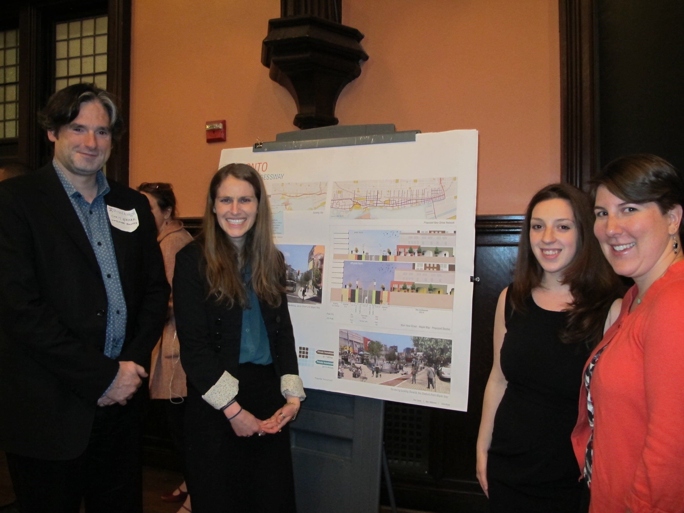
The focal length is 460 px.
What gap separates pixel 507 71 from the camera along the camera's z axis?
2.19 metres

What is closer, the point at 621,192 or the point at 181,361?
the point at 621,192

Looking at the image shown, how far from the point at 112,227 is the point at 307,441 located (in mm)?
969

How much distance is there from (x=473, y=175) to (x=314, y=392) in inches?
36.5

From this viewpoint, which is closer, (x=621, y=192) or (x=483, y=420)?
(x=621, y=192)

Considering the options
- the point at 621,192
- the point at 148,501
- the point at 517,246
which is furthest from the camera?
the point at 148,501

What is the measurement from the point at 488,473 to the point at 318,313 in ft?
2.38

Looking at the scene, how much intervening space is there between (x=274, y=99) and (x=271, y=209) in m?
1.09

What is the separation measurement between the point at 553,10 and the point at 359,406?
1981mm

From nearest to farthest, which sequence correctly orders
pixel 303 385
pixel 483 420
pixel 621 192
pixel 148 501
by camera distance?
1. pixel 621 192
2. pixel 483 420
3. pixel 303 385
4. pixel 148 501

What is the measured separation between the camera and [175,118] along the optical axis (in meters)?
2.80

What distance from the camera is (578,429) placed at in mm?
1124

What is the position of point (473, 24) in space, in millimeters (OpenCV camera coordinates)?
(637, -1122, 2230)

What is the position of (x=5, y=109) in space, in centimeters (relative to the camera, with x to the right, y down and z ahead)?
(-248, -108, 339)

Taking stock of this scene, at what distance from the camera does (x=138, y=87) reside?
114 inches

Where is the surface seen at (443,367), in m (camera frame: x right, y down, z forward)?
(0.32, 0.36, 1.47)

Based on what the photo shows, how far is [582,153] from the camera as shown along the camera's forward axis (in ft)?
6.75

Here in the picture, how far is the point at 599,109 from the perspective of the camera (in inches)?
82.0

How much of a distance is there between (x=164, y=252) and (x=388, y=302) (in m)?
1.15

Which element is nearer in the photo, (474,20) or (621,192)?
(621,192)

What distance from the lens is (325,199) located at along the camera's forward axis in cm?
166

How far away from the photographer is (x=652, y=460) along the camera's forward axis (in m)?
0.82

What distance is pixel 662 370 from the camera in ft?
2.70
